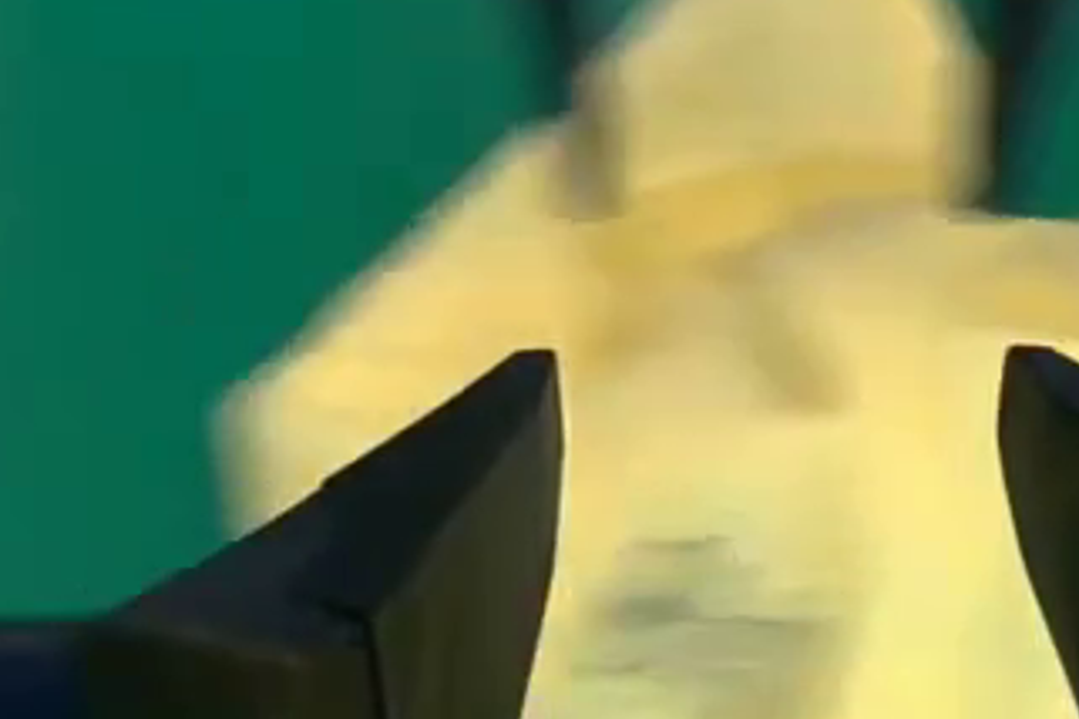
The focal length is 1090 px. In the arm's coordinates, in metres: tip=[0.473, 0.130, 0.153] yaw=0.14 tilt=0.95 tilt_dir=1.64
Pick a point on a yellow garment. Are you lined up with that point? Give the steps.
Yellow garment: pixel (801, 683)
Going straight down, the gripper lands at: (685, 638)
Gap right in the picture ≈ 0.019 m
Gap up in the picture ≈ -0.007 m
Picture right, in the arm's axes = (cos(yaw), sin(yaw)) = (cos(0.14), sin(0.14)) = (0.990, 0.140)
Picture up, in the arm's axes = (-sin(yaw), cos(yaw)) = (-0.140, 0.990)
Move = gap right · picture right + gap up · picture up = 0.019 · (0.990, 0.140) + (-0.007) · (-0.140, 0.990) = (0.020, -0.004) m
New position = tip + move = (0.473, 0.130) + (0.020, -0.004) = (0.493, 0.126) m
Distance to move = √(0.020² + (-0.004)²) = 0.02040 m
Lined up (within 0.02 m)? 0.02040 ≥ 0.02, so no
